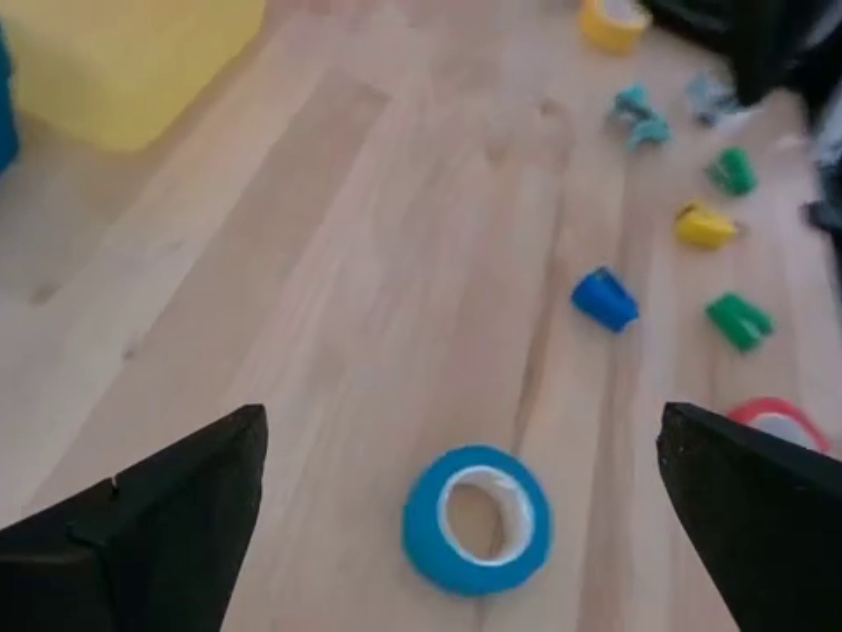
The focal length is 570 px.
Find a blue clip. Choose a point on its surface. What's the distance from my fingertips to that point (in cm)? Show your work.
Where the fingertips would meet: pixel (457, 422), depth ~ 11.0 cm
Blue clip: pixel (600, 297), depth ~ 33.9 cm
Ahead = object depth - fingertip depth = 33.9 - 11.0 = 22.9 cm
Right of the fingertips ~ 10.7 cm
Down from the fingertips ~ -3.4 cm
Distance = sqrt(ahead**2 + right**2 + down**2) = sqrt(22.9**2 + 10.7**2 + (-3.4)**2) = 25.5 cm
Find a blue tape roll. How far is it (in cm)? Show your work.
Pixel: (479, 466)
Edges: (425, 472), (528, 575)
Size in pixels = sqrt((528 - 425)**2 + (575 - 472)**2) = 146 px
Real size ~ 5.9 cm
Distance from the camera = focal length * real size / size in pixels = 570 * 5.9 / 146 = 23.0 cm
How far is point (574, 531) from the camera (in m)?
0.274
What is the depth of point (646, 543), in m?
0.282
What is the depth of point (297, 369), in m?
0.278
